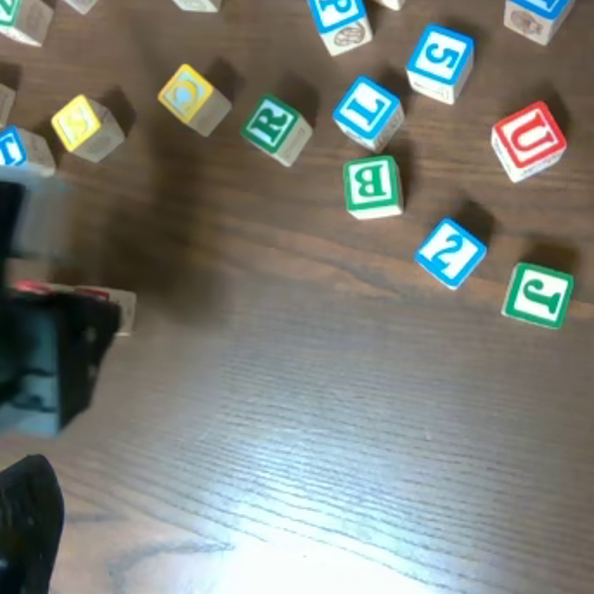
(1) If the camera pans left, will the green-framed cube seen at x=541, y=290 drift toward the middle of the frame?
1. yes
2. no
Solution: 2.
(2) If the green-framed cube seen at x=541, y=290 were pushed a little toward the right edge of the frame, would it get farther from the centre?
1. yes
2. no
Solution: 1.
